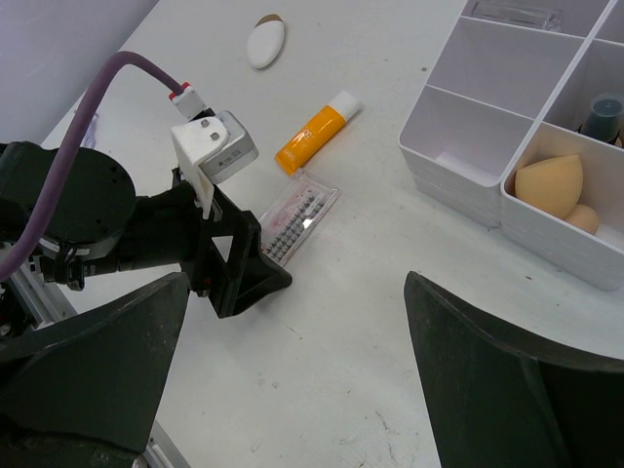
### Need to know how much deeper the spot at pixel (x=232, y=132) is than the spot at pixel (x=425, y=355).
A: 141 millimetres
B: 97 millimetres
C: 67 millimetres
A

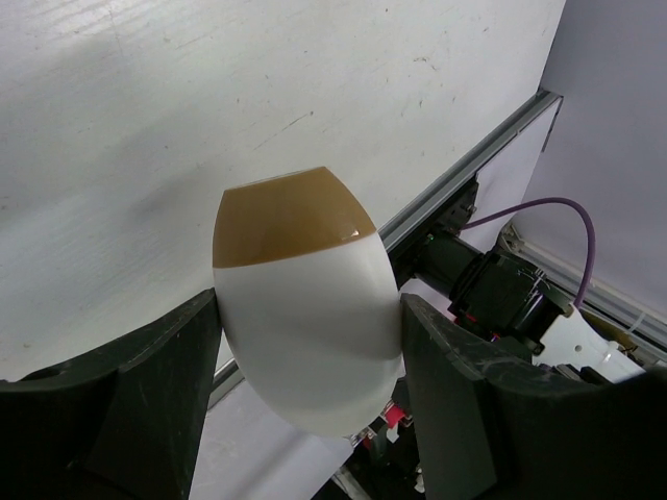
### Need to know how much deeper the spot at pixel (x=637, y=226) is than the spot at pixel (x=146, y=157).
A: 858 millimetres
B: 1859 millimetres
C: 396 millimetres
C

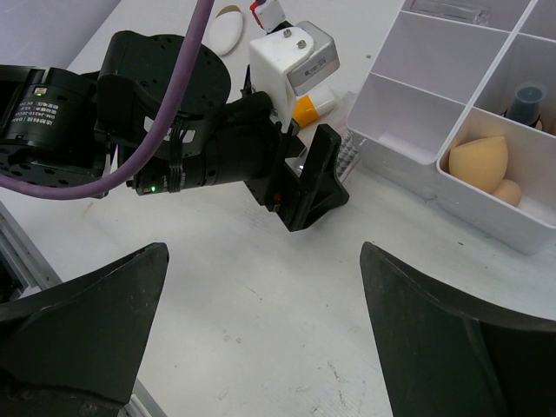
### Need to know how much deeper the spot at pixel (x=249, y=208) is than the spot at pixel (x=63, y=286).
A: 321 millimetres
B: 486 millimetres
A

